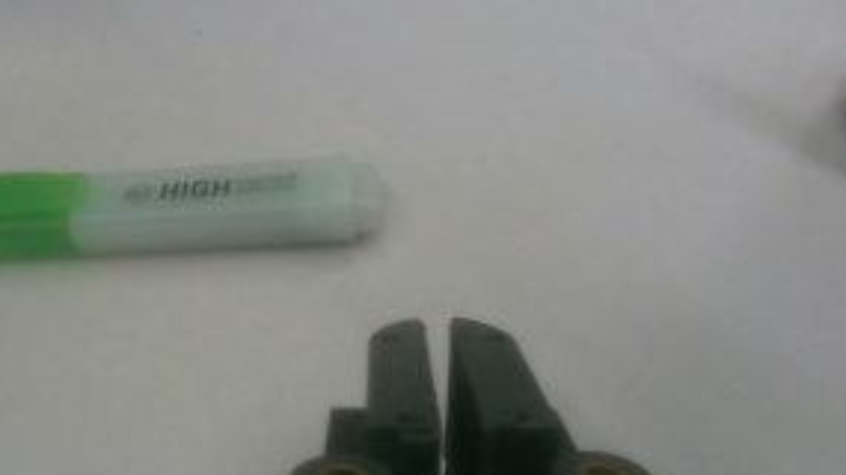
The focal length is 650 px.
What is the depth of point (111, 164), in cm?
20.2
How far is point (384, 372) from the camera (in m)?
0.09
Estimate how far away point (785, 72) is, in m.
0.22
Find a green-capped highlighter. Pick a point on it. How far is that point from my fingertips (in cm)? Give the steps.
Where the fingertips would meet: at (429, 366), depth ≈ 11.2 cm
Green-capped highlighter: at (7, 218), depth ≈ 17.0 cm
Ahead = object depth − fingertip depth = 17.0 − 11.2 = 5.8 cm
Right of the fingertips ≈ -10.7 cm
Down from the fingertips ≈ -3.6 cm
Straight-line distance = √(ahead² + right² + down²) = √(5.8² + (-10.7)² + (-3.6)²) = 12.7 cm
